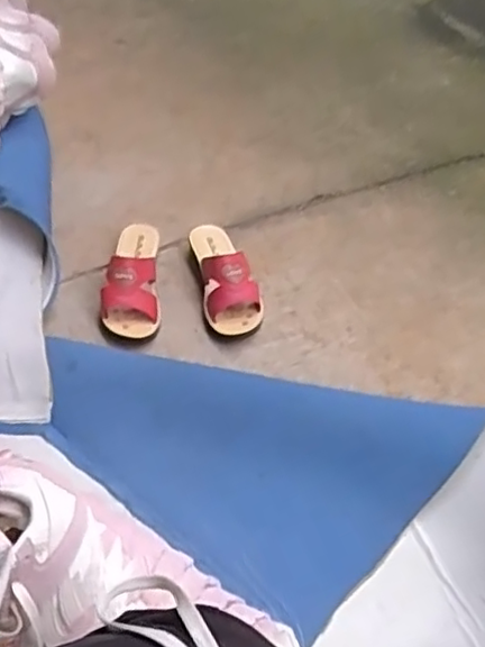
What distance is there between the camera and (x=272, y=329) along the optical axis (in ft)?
3.416

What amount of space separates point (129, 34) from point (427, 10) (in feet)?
2.555

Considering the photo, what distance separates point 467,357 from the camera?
1.061 metres

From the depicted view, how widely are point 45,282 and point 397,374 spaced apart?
52.8 centimetres

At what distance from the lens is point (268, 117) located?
1.377 metres

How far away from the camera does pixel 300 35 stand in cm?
170.6

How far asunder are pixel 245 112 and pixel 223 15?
1.523 ft

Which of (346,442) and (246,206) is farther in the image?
(246,206)

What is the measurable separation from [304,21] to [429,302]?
0.969 meters

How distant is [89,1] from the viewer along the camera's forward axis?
1656 millimetres

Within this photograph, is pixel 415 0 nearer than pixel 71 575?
No

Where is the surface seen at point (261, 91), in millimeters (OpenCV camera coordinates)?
(36, -467, 1442)

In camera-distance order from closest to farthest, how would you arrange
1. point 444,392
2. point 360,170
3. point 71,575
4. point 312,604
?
point 71,575, point 312,604, point 444,392, point 360,170

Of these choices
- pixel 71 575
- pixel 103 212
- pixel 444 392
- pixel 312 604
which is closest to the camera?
pixel 71 575

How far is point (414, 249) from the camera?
120.8 centimetres

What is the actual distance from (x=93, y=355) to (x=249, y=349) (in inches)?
8.83

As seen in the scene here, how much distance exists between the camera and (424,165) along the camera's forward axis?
1371 millimetres

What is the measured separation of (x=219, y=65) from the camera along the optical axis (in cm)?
147.5

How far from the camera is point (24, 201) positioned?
42.59 inches

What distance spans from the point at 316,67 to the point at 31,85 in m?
0.679

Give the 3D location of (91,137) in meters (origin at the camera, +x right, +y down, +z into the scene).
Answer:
(-0.282, -0.346, 1.312)

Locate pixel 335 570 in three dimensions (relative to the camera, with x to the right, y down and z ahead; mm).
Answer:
(104, 278, 798)
